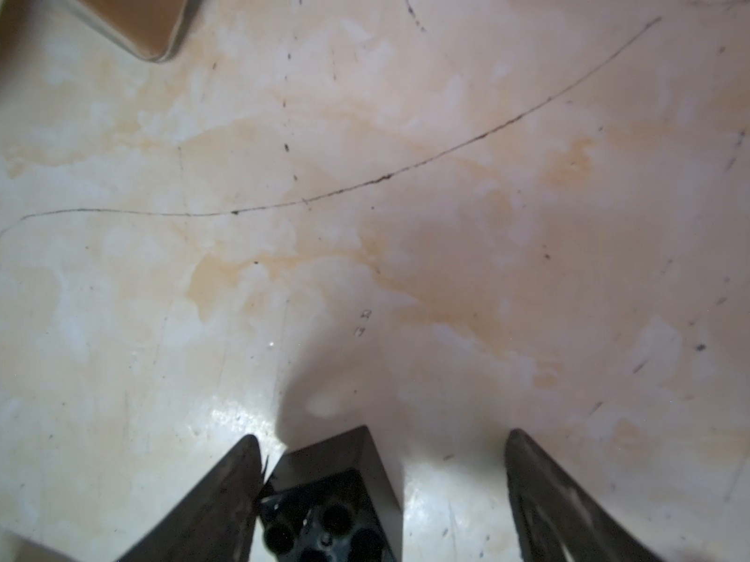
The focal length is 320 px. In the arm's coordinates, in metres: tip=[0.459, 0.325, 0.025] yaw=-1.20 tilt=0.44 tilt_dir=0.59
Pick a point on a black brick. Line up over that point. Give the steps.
Black brick: at (332, 501)
Spot straight below the gripper: (384, 449)
Offset right in the picture: about -0.012 m
Offset up in the picture: about -0.004 m
Picture right, in the arm's axes = (cos(yaw), sin(yaw)) = (cos(-1.20), sin(-1.20)) = (0.362, -0.932)
Picture up, in the arm's axes = (-sin(yaw), cos(yaw)) = (0.932, 0.362)
Move = offset right * picture right + offset up * picture up = -0.012 * (0.362, -0.932) + (-0.004) * (0.932, 0.362) = (-0.008, 0.010) m
Target = tip + move = (0.459, 0.325) + (-0.008, 0.010) = (0.451, 0.335) m
Length of the move = sqrt((-0.008)^2 + 0.010^2) = 0.013 m
Lined up to begin with (within 0.02 m)? 0.013 < 0.02, so yes
